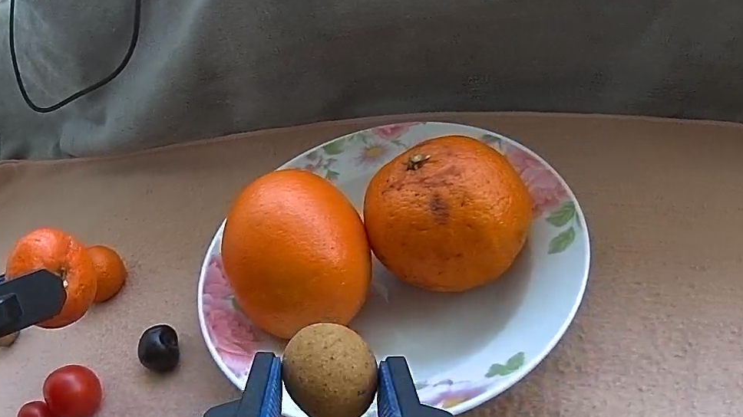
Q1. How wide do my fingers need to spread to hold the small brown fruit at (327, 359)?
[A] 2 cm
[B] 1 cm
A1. A

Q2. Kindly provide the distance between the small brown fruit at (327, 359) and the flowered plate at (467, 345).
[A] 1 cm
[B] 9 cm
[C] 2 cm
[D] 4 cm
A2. B

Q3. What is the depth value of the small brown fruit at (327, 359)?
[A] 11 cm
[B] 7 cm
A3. A

